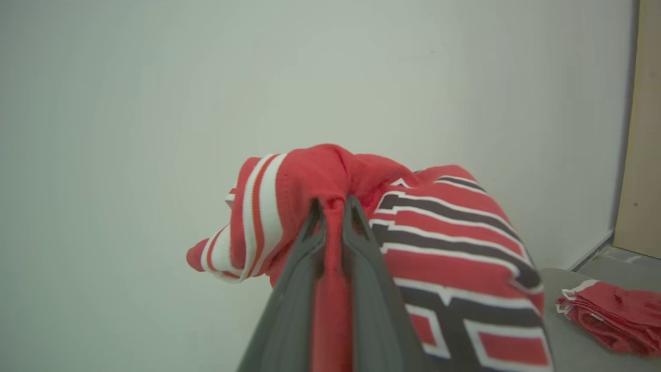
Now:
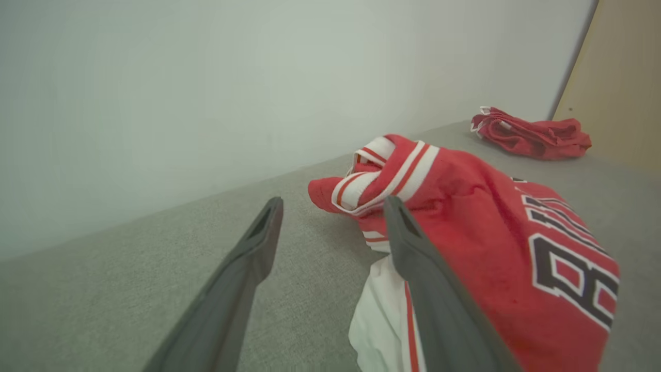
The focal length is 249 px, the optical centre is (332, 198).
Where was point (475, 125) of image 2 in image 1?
[561, 306]
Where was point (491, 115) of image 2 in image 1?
[578, 303]
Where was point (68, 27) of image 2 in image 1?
[202, 287]
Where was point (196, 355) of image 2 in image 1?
on the gripper
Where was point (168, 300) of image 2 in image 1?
out of view
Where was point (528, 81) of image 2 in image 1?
[583, 195]
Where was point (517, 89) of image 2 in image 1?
[575, 206]
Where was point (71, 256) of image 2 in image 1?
out of view
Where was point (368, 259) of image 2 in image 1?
out of view
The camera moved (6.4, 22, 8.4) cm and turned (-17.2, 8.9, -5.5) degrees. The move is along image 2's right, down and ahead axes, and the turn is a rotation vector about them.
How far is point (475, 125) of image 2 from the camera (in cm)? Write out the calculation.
Match in image 1: (561, 306)
Lens distortion: too large to triangulate
Depth by eye ≈ 45.0 cm
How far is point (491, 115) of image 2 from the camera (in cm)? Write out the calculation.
Match in image 1: (578, 303)
Lens distortion: too large to triangulate
Depth by eye ≈ 42.0 cm
